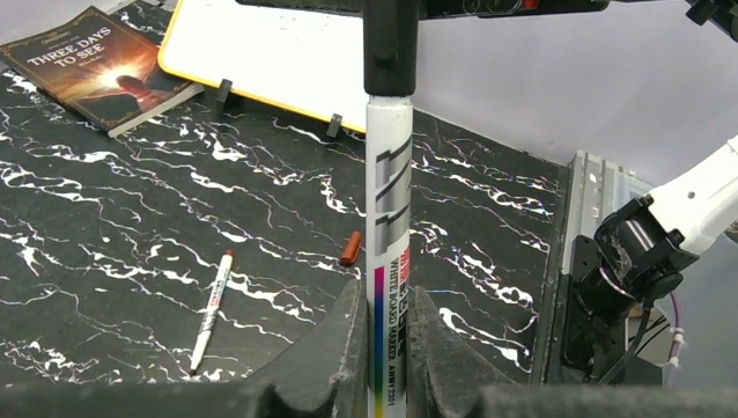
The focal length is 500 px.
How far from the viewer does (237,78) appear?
2.173 ft

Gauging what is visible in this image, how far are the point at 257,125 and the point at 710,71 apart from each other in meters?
0.593

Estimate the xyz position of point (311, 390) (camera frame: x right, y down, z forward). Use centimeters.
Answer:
(-0.8, 2.7, 7.3)

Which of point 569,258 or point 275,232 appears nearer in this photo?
point 275,232

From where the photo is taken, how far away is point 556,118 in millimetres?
748

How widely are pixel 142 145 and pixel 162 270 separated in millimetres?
183

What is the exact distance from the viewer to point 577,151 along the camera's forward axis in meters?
0.769

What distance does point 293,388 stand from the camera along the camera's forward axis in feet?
0.239

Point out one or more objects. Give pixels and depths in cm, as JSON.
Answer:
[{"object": "black cap", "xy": [390, 22], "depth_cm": 9.7}, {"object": "white pen", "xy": [390, 184], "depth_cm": 10.9}]

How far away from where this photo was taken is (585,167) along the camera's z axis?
29.47 inches

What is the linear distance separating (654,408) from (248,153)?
0.624 meters

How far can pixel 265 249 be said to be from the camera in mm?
533

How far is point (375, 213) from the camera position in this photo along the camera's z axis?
11.2cm

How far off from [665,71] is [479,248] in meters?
0.353

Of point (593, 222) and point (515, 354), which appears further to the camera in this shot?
point (593, 222)

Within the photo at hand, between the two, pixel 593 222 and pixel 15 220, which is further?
pixel 593 222

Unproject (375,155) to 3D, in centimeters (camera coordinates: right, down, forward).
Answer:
(0.2, -1.1, 10.7)

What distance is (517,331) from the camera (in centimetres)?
52.4
